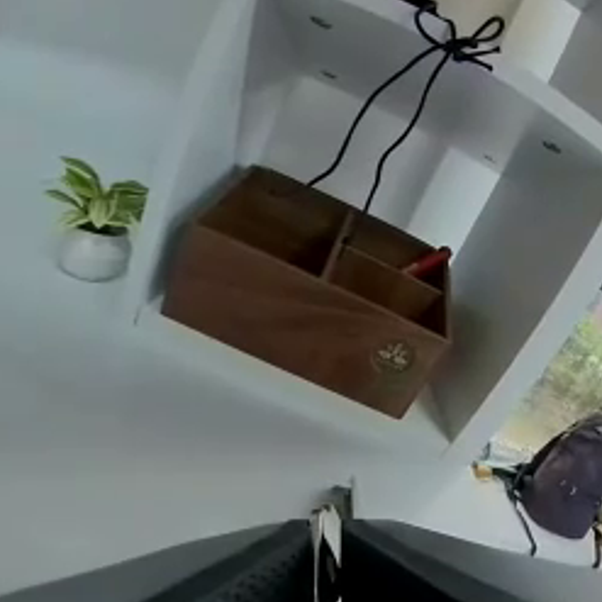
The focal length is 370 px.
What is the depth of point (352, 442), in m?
0.239
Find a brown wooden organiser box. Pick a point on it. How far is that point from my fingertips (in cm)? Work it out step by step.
Where the fingertips would meet: pixel (343, 512), depth ≈ 11.0 cm
Brown wooden organiser box: pixel (279, 271), depth ≈ 22.9 cm
Forward = object depth - fingertip depth = 22.9 - 11.0 = 11.9 cm
Right of the fingertips ≈ -3.3 cm
Down from the fingertips ≈ -9.8 cm
Distance = √(forward² + right² + down²) = √(11.9² + (-3.3)² + (-9.8)²) = 15.8 cm
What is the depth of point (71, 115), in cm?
47.1
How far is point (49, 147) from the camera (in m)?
0.405
